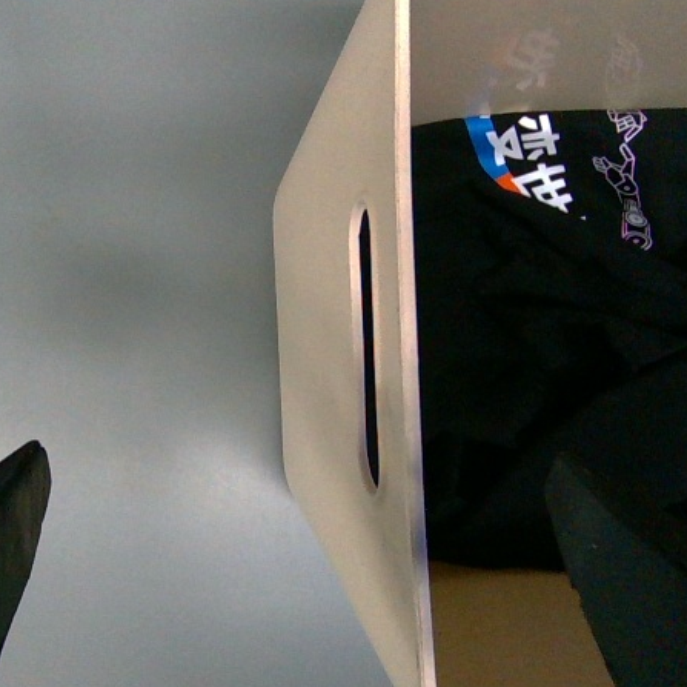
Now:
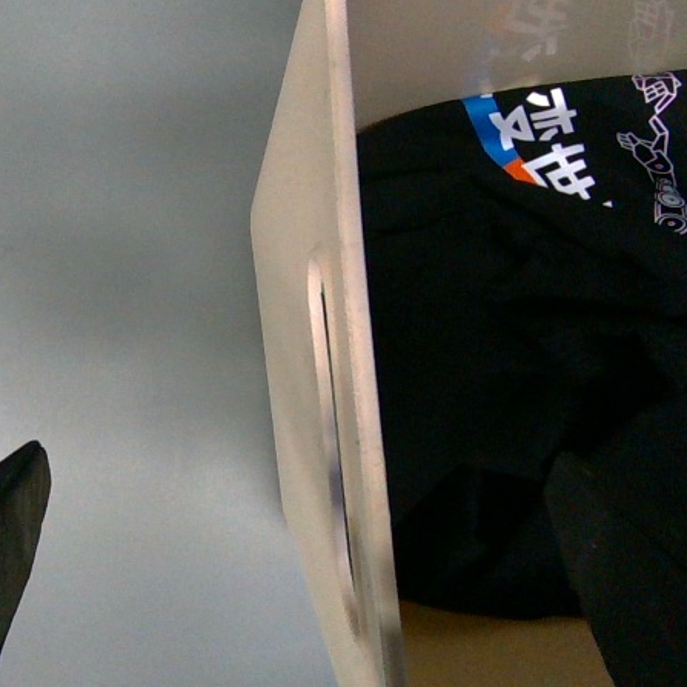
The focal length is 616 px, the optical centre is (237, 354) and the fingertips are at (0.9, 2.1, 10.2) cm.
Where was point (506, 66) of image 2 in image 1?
[503, 94]
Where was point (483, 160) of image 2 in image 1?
[478, 172]
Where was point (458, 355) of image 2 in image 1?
[448, 338]
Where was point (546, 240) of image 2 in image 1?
[528, 243]
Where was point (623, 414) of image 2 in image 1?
[586, 394]
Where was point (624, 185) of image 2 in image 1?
[597, 203]
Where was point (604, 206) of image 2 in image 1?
[580, 219]
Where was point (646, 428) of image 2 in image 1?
[605, 405]
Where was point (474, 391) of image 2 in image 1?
[460, 370]
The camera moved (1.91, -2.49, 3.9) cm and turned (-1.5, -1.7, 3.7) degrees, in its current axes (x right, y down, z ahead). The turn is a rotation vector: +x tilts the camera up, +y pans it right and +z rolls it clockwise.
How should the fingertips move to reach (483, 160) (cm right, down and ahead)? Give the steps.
Same point in image 1: (478, 172)
Lens distortion: small
Without the rotation = (478, 172) rotated by (1.5, 1.7, -3.7) degrees = (488, 136)
Parallax in y = 136 - 160 = -24 px
Pixels from centre = 136 - 354 = -218 px
Depth = (focal length * move down - pixels from centre * move ahead) / parallax = (616 * (-2.49) - (-218) * 3.9) / (-24) = (-1533.84 - (-850.2)) / (-24) = -683.64 / (-24) = 28.5 cm
Right of the camera = (x - centre x) * depth / focal length = (483 - 237) * 28.5 / 616 = 11.4 cm
Down from the camera = (y - centre y) * depth / focal length = (160 - 354) * 28.5 / 616 = -9.0 cm
From the fingertips = (right, down, depth) - fingertips = (11.4, -9.0, 28.5) - (0.9, 2.1, 10.2) = (10.5, -11.1, 18.3) cm
Is that point where the fingertips would close? no
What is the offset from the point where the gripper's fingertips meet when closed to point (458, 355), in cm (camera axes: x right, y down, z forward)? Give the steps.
Same point in image 1: (448, 338)
Lens distortion: small
Without the rotation = (448, 338) rotated by (1.5, 1.7, -3.7) degrees = (467, 307)
Parallax in y = 307 - 355 = -48 px
Pixels from centre = 307 - 354 = -47 px
Depth = (focal length * move down - pixels from centre * move ahead) / parallax = (616 * (-2.49) - (-47) * 3.9) / (-48) = (-1533.84 - (-183.3)) / (-48) = -1350.54 / (-48) = 28.1 cm
Right of the camera = (x - centre x) * depth / focal length = (458 - 237) * 28.1 / 616 = 10.1 cm
Down from the camera = (y - centre y) * depth / focal length = (355 - 354) * 28.1 / 616 = 0.0 cm
From the fingertips = (right, down, depth) - fingertips = (10.1, 0.0, 28.1) - (0.9, 2.1, 10.2) = (9.2, -2.1, 17.9) cm
Is that point where the fingertips would close? no
